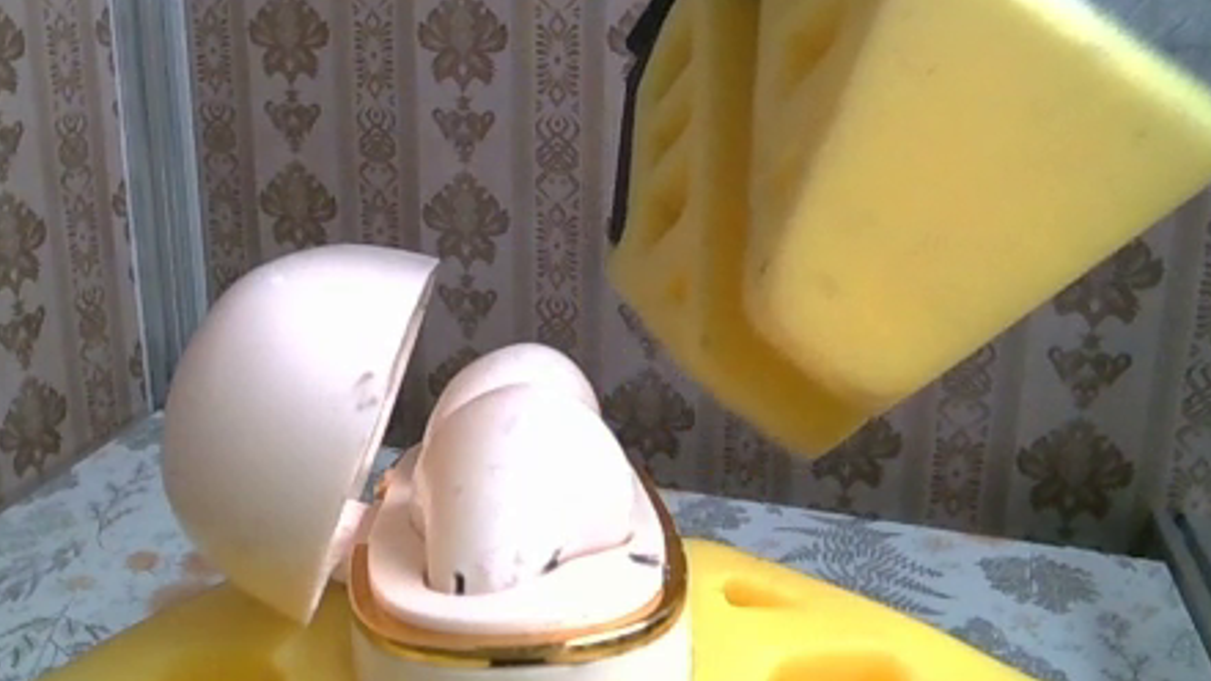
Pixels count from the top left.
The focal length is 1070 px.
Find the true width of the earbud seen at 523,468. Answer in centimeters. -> 1.4cm
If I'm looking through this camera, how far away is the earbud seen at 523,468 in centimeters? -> 6.6cm
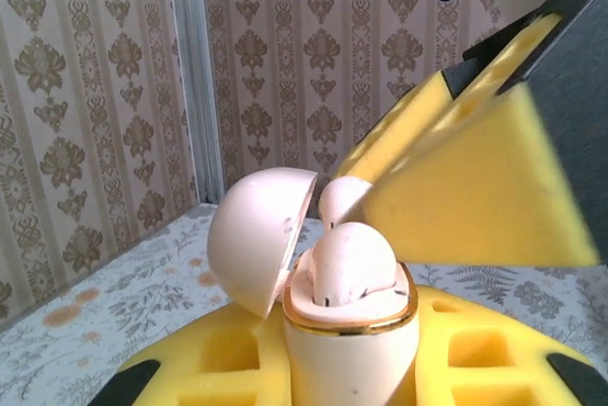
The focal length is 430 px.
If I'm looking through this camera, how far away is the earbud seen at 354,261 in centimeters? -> 7.1cm
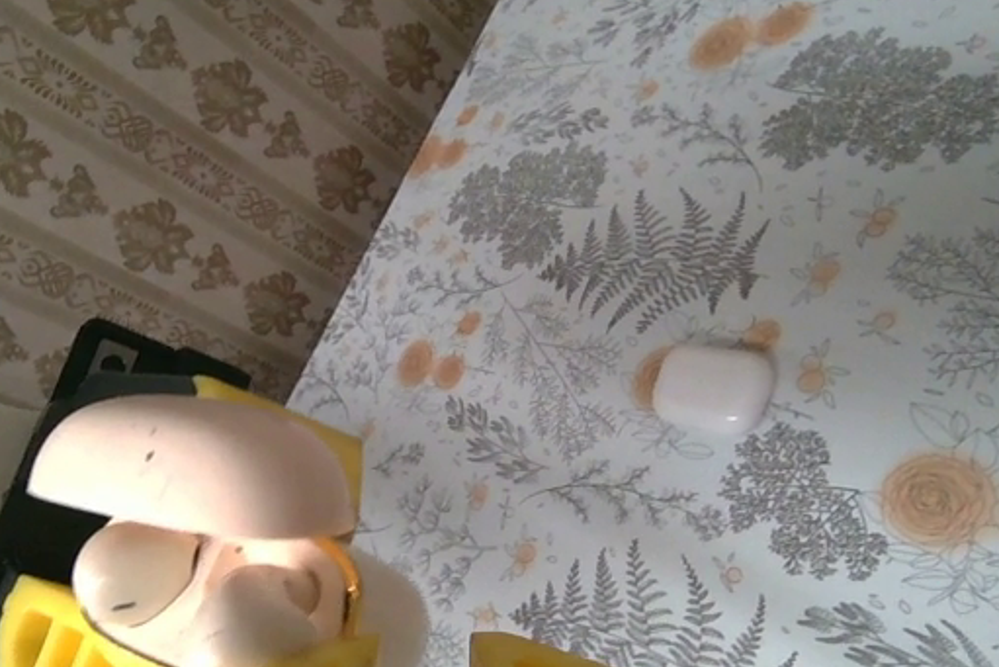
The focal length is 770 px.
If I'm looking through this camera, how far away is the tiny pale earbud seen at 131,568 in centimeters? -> 10.6cm
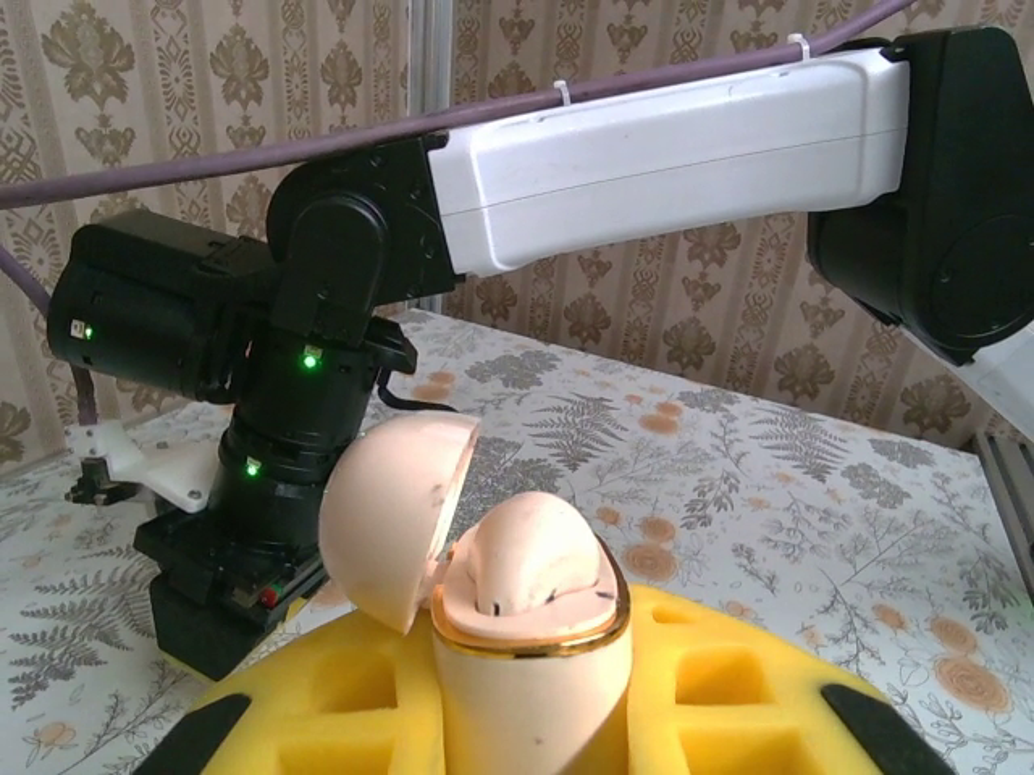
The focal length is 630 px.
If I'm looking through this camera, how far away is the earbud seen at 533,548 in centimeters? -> 6.6cm
